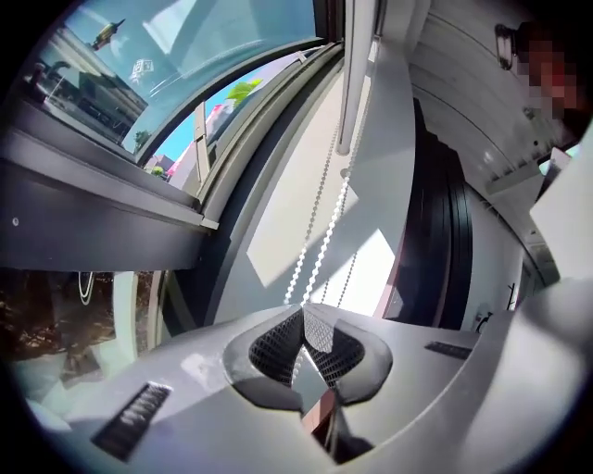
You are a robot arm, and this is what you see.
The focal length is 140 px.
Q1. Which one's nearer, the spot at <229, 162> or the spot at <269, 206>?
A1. The spot at <229, 162>

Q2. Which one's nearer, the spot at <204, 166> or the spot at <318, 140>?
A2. The spot at <204, 166>

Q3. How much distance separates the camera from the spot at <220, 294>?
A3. 8.5 in

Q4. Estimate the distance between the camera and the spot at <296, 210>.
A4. 9.0 in

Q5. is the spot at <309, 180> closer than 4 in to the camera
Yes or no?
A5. No

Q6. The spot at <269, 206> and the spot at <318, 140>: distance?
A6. 6.5 in

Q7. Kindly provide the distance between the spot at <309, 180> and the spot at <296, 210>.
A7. 2.3 in

